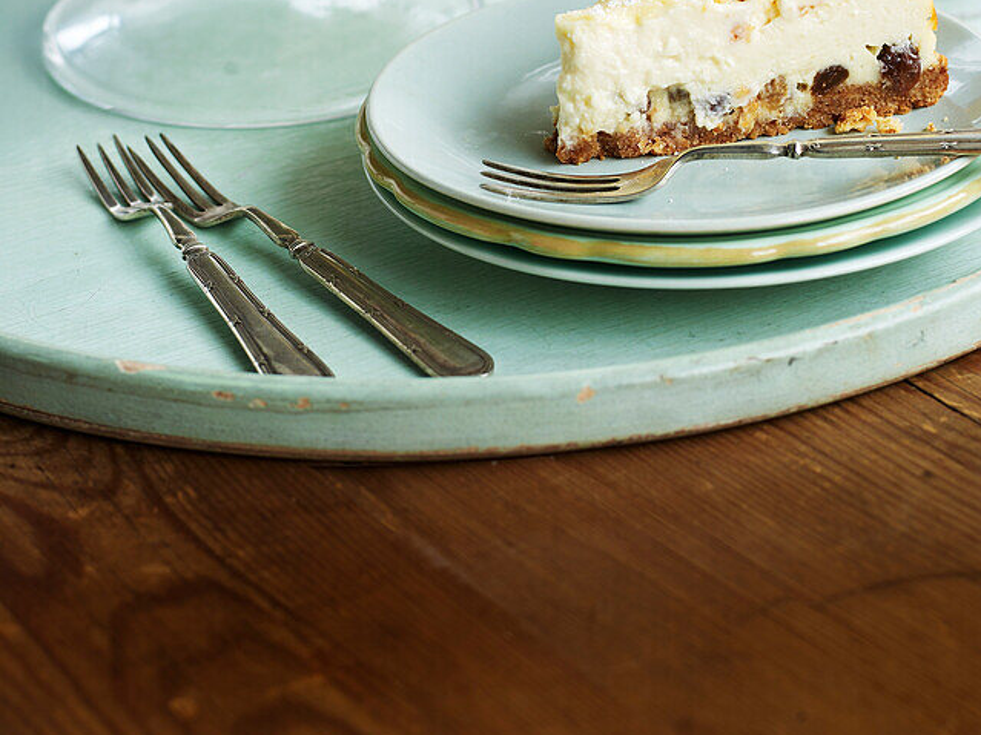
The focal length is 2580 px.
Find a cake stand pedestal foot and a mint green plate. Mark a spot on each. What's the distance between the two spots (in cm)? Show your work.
Cake stand pedestal foot: pixel (241, 48), depth ≈ 90.7 cm
Mint green plate: pixel (706, 252), depth ≈ 68.7 cm
Difference across the image ≈ 17.0 cm
Depth difference = 90.7 − 68.7 = 22.0 cm
Total distance = √(difference across the image² + depth difference²) = √(17.0² + 22.0²) = 27.8 cm
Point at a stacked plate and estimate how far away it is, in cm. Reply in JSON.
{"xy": [697, 203], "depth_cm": 71.0}
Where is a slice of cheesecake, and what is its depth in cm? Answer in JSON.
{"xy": [751, 34], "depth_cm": 74.3}
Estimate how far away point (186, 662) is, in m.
0.612
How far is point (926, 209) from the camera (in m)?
0.703
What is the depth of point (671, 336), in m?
0.703
